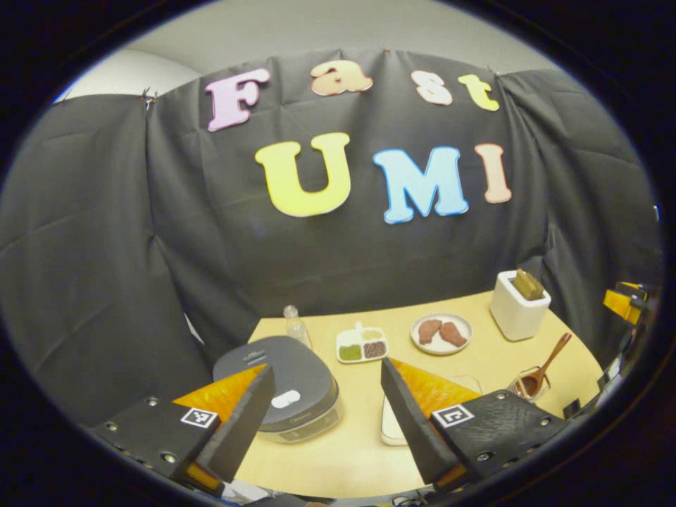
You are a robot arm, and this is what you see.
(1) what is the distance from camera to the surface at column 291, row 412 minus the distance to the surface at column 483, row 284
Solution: -0.712 m.
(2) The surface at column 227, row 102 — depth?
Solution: 0.655 m.
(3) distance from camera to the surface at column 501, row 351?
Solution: 0.492 m.
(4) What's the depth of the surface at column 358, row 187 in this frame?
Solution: 0.812 m.
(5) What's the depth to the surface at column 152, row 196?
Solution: 0.721 m.
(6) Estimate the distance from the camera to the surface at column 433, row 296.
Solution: 0.976 m.
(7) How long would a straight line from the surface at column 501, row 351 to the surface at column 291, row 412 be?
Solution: 0.620 m.
